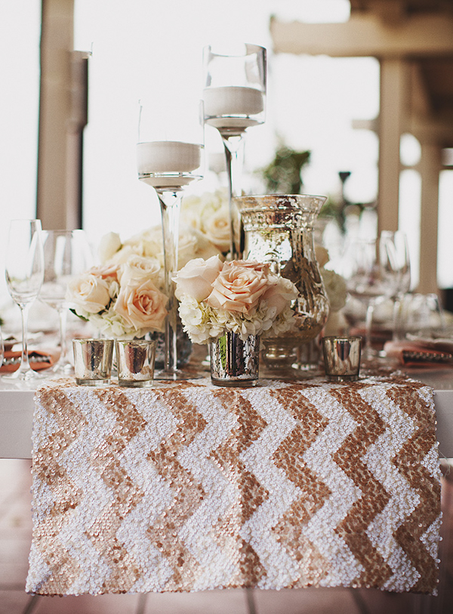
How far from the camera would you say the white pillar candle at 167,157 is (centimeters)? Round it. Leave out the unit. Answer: 117
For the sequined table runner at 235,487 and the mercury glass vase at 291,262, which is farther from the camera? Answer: mercury glass vase
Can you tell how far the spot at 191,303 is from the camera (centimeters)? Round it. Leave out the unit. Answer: 109
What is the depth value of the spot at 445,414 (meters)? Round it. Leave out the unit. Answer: 1.09
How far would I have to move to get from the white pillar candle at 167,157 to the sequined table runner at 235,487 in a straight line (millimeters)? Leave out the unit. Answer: 410
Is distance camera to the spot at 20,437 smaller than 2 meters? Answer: yes
